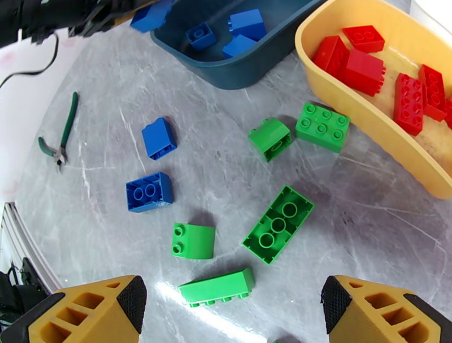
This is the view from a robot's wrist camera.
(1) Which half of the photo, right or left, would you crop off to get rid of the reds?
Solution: right
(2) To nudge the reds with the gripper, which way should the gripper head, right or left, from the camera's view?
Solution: right
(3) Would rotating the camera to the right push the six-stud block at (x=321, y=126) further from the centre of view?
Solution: no
